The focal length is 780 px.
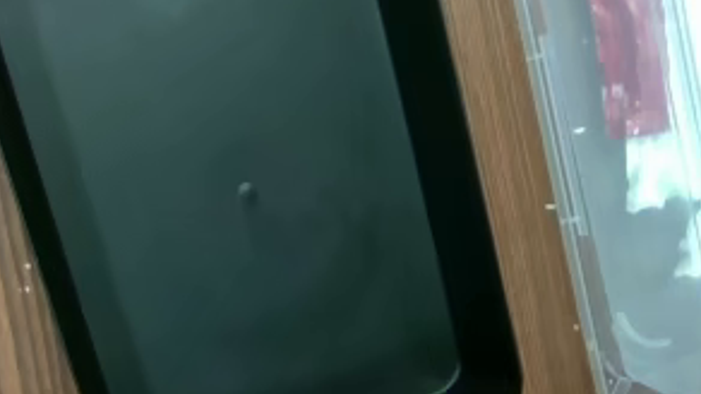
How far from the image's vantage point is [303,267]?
0.36 metres

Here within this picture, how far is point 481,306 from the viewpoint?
1.221 feet

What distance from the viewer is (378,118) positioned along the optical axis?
14.59 inches

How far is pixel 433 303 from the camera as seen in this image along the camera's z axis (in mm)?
385

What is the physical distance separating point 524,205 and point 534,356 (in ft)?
0.26

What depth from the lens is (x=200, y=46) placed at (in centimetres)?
34.1

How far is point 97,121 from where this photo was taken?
1.071ft

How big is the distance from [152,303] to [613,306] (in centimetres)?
24.0

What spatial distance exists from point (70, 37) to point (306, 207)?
4.94 inches

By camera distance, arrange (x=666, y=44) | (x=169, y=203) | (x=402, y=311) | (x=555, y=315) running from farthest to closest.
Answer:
(x=555, y=315)
(x=402, y=311)
(x=169, y=203)
(x=666, y=44)

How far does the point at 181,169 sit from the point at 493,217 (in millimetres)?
158

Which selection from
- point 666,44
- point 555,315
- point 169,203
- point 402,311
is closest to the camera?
point 666,44

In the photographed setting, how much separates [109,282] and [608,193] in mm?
253

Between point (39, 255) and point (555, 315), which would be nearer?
point (39, 255)

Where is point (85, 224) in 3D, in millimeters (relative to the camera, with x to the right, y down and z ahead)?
(-113, 12, 326)

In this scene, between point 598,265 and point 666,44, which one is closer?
point 666,44

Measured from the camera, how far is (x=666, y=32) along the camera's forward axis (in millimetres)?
314

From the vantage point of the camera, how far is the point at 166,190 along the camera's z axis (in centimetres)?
33.7

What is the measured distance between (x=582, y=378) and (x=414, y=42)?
20.2cm

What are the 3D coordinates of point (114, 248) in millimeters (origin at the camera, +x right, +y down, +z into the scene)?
(-102, 22, 330)

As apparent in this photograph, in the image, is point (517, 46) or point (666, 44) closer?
point (666, 44)

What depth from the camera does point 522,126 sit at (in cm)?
40.0

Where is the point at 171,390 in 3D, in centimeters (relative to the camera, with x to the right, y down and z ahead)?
(-8.0, 8.6, 34.1)
